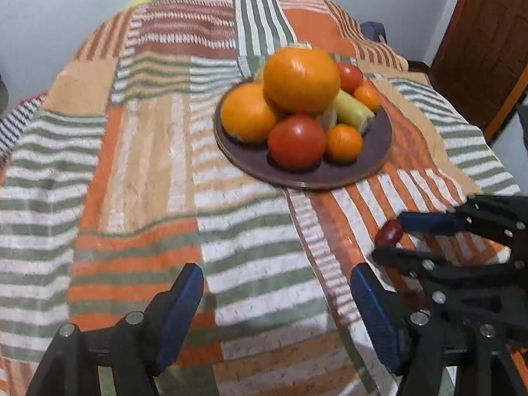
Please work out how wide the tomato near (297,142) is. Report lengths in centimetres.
That'd be about 4.9 cm.

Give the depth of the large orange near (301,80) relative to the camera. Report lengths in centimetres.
It's about 18.2 cm away.

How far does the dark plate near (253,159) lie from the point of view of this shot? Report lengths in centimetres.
About 23.1 cm from the camera.

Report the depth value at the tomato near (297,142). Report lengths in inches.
Close to 7.9 in.

